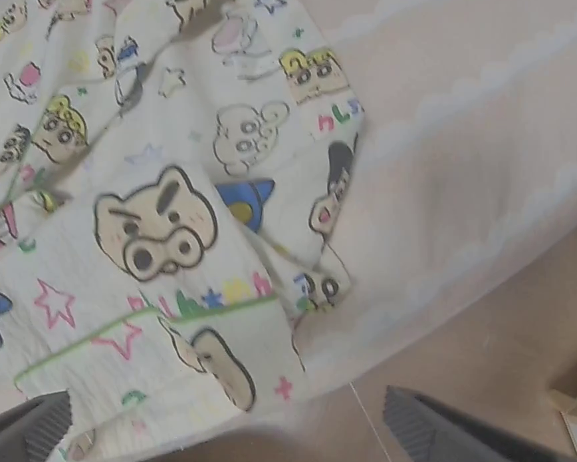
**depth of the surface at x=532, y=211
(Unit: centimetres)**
17.7

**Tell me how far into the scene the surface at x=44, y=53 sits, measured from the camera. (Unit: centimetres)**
21.3

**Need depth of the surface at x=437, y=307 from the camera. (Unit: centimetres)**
18.4

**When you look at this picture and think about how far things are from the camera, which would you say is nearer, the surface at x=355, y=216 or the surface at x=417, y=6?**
surface at x=355, y=216

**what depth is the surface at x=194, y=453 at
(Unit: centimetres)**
52.2

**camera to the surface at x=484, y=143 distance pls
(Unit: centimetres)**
18.4

